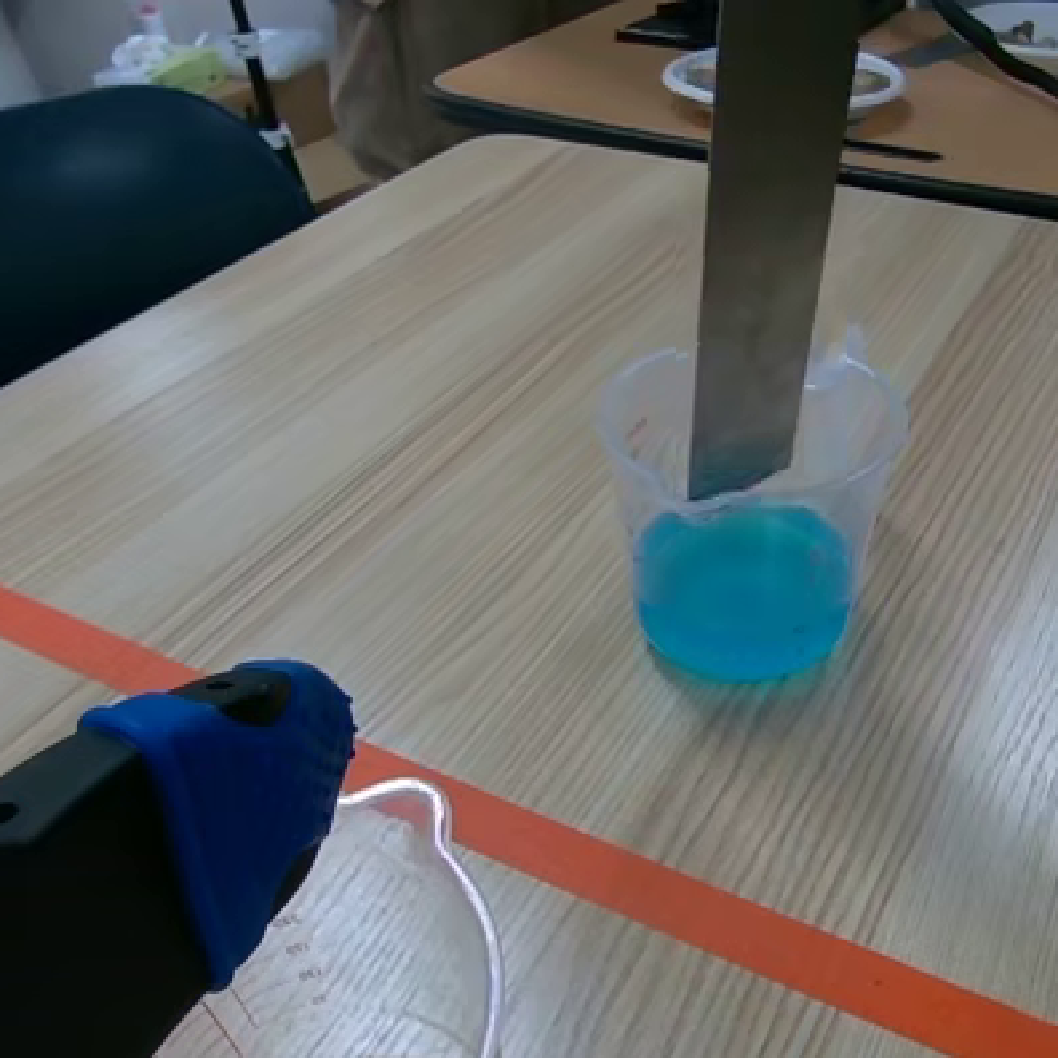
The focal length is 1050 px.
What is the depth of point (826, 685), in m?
0.354
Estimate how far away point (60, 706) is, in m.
0.350
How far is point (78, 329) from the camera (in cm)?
60.3
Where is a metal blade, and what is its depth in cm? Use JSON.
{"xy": [786, 52], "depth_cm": 25.9}
